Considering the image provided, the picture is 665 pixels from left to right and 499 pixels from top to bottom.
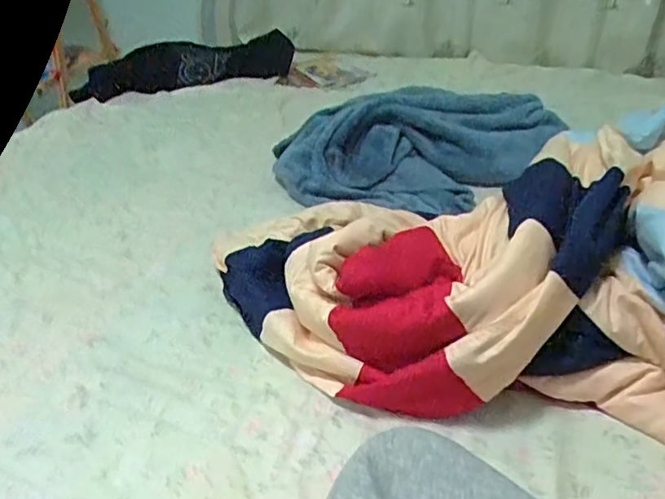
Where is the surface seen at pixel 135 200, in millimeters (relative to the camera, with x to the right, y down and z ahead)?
(-366, -90, 1081)

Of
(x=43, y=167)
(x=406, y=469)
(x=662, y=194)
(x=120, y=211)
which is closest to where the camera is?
(x=406, y=469)

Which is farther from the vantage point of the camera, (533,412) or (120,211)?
(120,211)

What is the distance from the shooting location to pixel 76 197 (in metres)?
1.078

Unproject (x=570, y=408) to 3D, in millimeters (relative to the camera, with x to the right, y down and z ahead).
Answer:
(265, 177, 648)

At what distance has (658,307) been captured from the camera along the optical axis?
24.06 inches

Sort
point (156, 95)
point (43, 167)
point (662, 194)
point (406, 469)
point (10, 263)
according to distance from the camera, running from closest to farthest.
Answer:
point (406, 469) < point (662, 194) < point (10, 263) < point (43, 167) < point (156, 95)

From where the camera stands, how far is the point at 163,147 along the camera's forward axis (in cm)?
126.6

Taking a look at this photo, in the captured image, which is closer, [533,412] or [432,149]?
[533,412]

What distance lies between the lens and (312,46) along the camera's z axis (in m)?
1.849

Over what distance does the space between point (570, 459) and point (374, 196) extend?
56.9 cm

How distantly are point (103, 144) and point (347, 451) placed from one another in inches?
37.34

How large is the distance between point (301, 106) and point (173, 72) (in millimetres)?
403

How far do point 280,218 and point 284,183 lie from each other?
158 millimetres

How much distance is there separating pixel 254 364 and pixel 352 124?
512 millimetres

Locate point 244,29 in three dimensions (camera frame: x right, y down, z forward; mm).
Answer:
(-273, -685, 1814)

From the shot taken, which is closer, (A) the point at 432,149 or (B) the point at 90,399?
(B) the point at 90,399

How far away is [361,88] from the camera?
5.091ft

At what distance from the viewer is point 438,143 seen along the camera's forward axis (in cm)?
104.1

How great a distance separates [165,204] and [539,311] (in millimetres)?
736

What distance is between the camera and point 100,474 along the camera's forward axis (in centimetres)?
59.3

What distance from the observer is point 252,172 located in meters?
1.156

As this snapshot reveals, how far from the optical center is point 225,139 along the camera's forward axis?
129.5cm
